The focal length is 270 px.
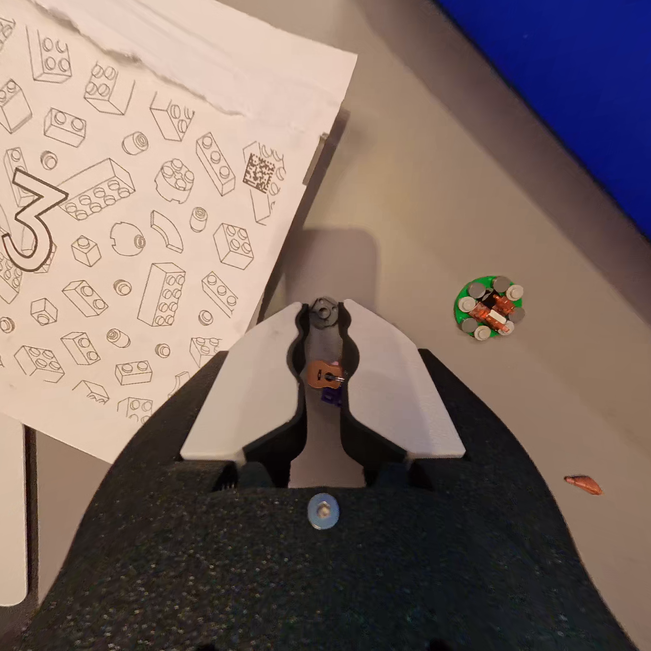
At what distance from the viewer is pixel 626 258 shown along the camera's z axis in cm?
13.2

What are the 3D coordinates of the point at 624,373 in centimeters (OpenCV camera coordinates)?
(16.3, 2.6, 14.9)

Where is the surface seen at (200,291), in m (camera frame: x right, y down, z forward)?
(-0.056, -0.015, 0.123)

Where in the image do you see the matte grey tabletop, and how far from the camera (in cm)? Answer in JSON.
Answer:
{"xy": [405, 211], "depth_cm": 13.1}

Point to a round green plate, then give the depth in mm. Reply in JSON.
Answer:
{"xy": [489, 307], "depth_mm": 135}

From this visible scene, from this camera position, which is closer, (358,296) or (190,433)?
(190,433)

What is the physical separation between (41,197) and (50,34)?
0.059 meters

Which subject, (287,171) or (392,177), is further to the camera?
(392,177)

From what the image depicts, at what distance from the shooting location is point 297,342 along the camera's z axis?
9.8cm

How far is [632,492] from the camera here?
172 mm

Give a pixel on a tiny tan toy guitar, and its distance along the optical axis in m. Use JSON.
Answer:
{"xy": [323, 374], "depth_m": 0.144}

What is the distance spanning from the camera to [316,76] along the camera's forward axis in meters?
0.095

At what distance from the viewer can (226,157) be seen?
0.107 meters

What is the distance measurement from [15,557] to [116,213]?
293 millimetres

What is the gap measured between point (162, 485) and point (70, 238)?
0.381ft

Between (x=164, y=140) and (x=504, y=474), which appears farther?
(x=164, y=140)

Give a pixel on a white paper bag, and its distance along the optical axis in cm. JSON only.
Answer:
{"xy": [158, 176], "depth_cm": 11.2}

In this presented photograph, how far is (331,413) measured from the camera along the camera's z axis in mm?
167

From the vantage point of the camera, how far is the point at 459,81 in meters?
0.115

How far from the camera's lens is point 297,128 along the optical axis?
0.099 meters

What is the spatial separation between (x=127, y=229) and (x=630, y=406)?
274 millimetres
